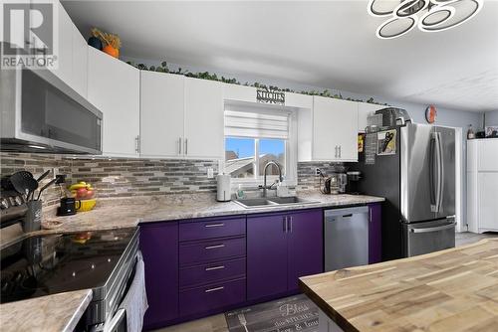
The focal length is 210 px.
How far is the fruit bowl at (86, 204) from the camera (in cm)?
175.9
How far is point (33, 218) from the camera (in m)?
1.295
